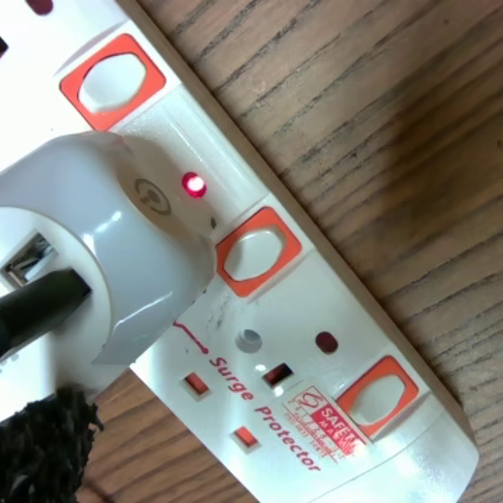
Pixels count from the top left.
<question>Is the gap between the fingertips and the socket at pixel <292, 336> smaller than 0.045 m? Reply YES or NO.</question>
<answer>YES.</answer>
